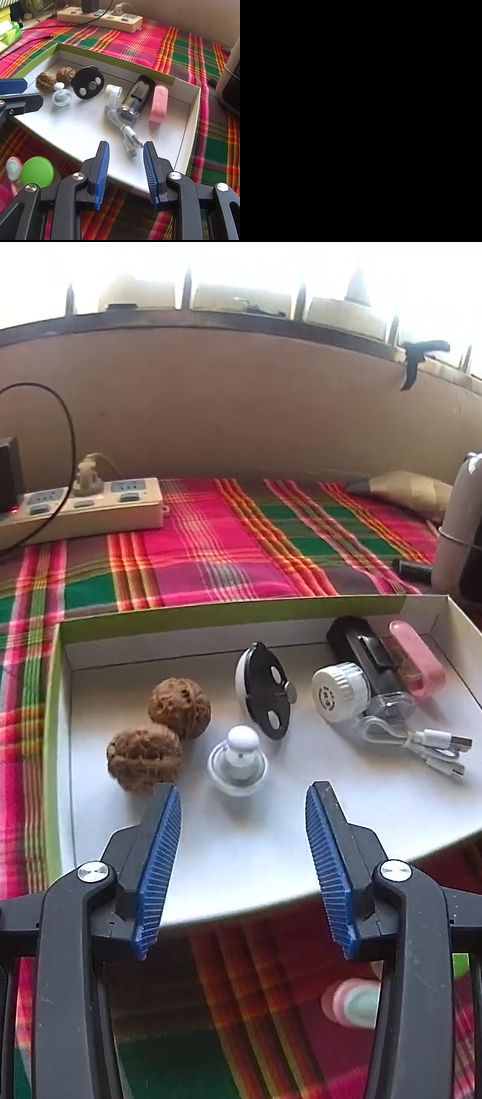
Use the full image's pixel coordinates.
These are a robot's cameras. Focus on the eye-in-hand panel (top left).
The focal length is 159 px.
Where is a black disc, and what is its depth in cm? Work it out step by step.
Position in the image: (88, 83)
Edge pixels: (79, 70), (96, 95)
Size in pixels = sqrt((96 - 79)^2 + (95 - 70)^2) = 30 px
True size ≈ 4.0 cm
Distance = focal length * true size / size in pixels = 159 * 4.0 / 30 = 21.2 cm
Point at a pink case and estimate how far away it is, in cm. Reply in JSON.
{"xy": [158, 100], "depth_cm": 18.4}
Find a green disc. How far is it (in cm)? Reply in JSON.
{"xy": [37, 171], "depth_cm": 11.4}
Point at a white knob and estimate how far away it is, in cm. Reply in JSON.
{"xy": [61, 95], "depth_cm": 18.4}
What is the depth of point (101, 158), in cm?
9.4
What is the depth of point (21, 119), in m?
0.18
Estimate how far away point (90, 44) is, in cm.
30.4
